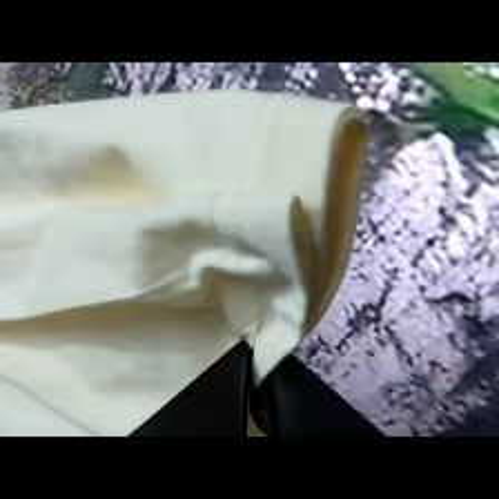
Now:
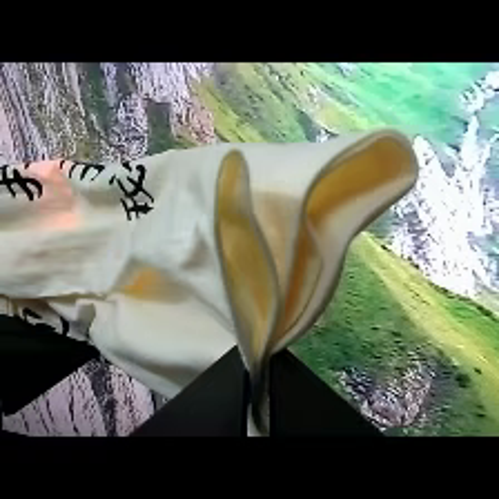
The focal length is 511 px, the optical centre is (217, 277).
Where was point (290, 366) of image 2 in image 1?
on the gripper
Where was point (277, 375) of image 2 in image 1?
on the gripper
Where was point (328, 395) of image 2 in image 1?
on the gripper
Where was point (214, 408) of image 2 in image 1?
on the gripper
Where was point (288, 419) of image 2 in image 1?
on the gripper
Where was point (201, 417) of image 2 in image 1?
on the gripper
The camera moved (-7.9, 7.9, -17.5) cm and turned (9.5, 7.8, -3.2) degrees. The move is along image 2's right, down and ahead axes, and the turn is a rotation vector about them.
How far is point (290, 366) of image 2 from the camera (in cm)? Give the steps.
In image 1: it moves with the camera, so can't triangulate
Depth by eye ≈ 14.1 cm
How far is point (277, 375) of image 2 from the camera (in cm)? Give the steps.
In image 1: it moves with the camera, so can't triangulate
Depth by eye ≈ 13.8 cm
